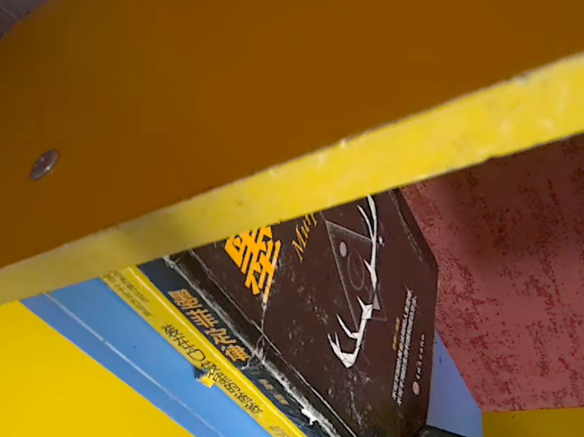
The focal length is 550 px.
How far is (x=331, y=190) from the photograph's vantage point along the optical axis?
0.329ft

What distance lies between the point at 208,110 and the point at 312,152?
0.039 metres

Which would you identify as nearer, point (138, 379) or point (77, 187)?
point (77, 187)

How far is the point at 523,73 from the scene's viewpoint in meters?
0.083

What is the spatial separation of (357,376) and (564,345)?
2.025ft

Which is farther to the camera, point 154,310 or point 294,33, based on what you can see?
point 154,310

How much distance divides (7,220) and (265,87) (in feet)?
0.282

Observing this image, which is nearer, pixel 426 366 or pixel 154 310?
pixel 154 310

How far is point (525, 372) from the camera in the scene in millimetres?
816

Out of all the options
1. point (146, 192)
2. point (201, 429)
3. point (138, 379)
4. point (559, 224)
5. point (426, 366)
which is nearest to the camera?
point (146, 192)

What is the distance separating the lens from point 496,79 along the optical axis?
0.085m

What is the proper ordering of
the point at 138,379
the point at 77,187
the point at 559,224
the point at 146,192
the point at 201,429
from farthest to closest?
the point at 559,224
the point at 201,429
the point at 138,379
the point at 77,187
the point at 146,192

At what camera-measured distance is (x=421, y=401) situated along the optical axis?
29.7 cm

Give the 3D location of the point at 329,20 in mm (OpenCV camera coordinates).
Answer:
(6, -36, 121)

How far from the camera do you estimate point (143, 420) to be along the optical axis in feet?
1.109

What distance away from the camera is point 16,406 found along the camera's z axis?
26.2 centimetres

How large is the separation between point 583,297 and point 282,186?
0.668 metres

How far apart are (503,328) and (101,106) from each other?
684 millimetres

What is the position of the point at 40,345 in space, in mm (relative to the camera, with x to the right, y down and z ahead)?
(-137, 64, 282)

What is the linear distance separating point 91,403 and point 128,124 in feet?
0.707

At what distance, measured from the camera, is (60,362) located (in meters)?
0.292

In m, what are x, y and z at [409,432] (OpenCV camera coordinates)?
(0.057, 0.100, 0.274)

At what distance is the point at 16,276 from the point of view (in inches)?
5.34
